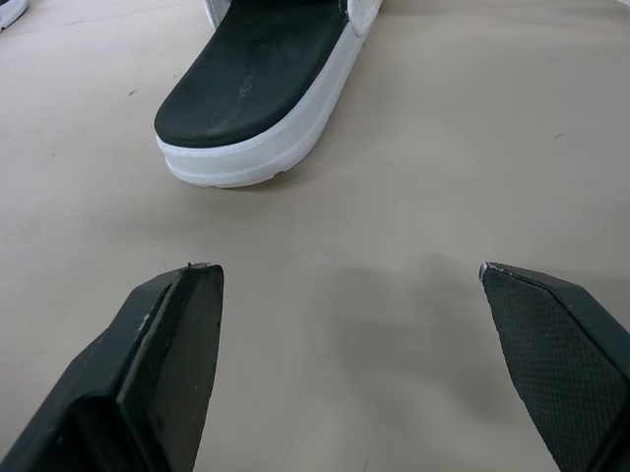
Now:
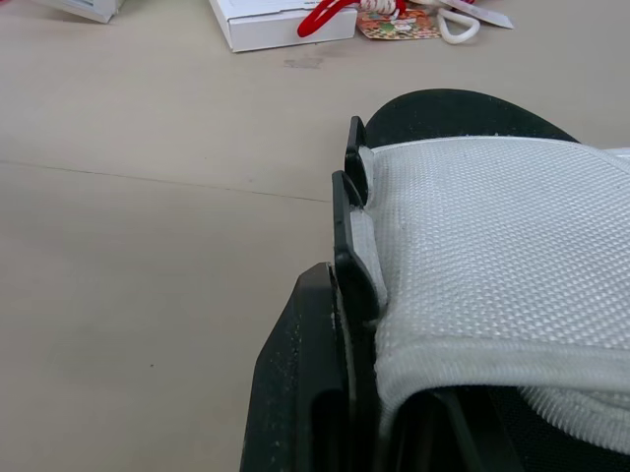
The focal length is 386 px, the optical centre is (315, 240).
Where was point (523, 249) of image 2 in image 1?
out of view
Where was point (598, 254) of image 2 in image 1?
out of view
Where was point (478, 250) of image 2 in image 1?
out of view
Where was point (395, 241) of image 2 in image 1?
out of view
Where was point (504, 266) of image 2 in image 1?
out of view
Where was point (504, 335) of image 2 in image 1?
out of view
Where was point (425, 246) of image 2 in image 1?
out of view
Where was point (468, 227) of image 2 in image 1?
out of view
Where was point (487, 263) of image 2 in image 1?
out of view
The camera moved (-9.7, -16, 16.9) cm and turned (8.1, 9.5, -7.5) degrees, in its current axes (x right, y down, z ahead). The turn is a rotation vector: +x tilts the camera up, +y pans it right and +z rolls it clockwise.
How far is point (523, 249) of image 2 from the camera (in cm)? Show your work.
In image 1: out of view, so can't triangulate
Depth ~ 7.7 cm
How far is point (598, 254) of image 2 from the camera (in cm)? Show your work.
In image 1: out of view, so can't triangulate
Depth ~ 7.8 cm
